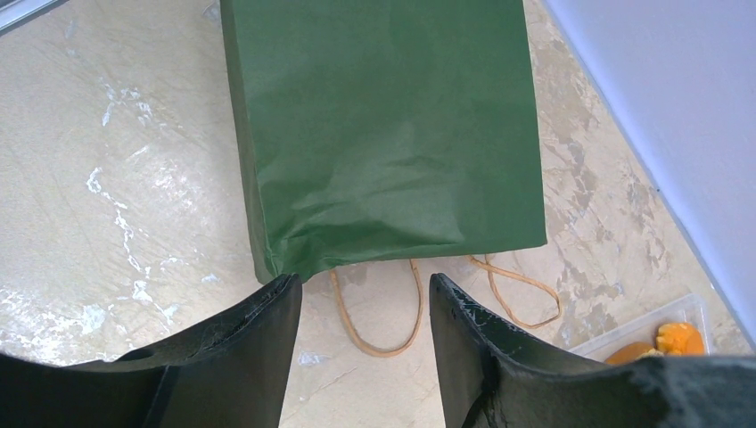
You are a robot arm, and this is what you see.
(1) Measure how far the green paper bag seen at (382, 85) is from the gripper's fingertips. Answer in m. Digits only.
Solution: 0.145
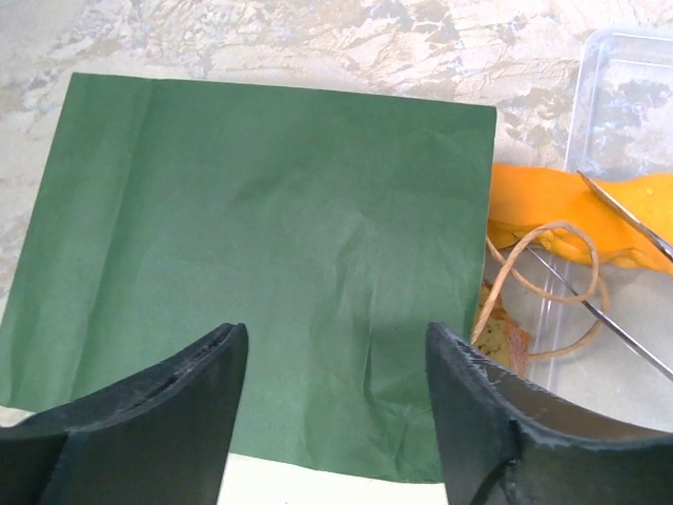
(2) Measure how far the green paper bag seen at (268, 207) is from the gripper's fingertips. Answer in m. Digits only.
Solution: 0.126
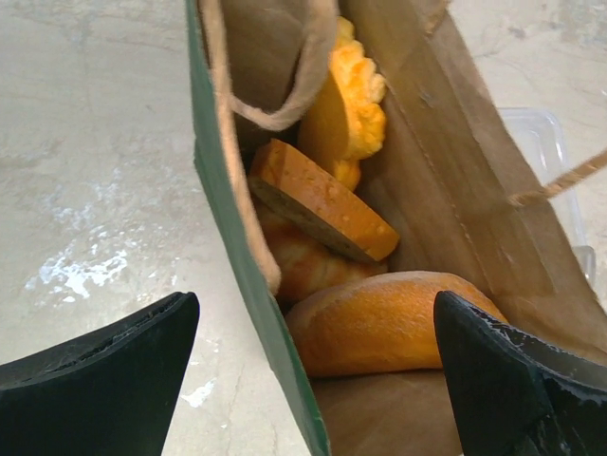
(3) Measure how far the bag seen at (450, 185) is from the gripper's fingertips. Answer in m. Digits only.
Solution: 0.086
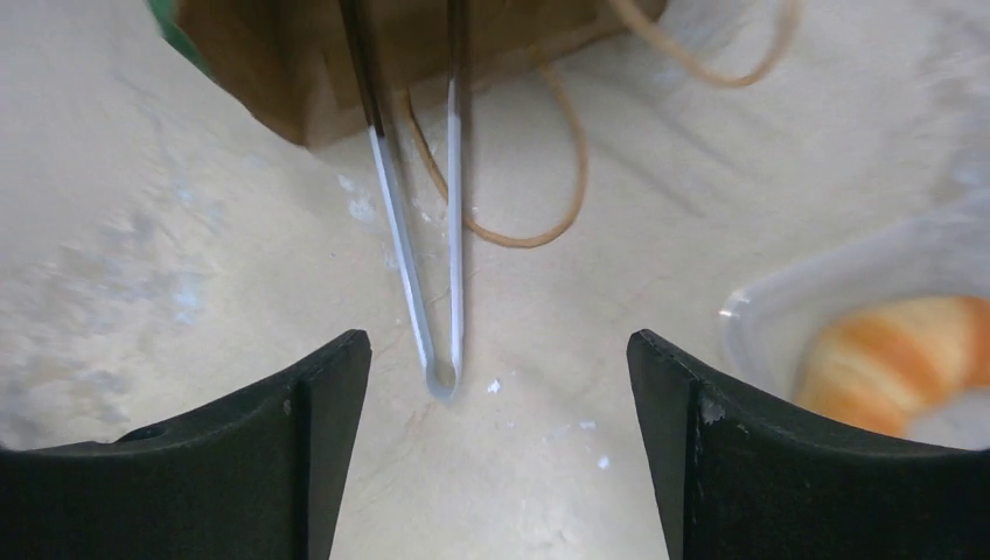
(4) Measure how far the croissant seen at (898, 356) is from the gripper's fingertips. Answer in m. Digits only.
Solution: 0.185
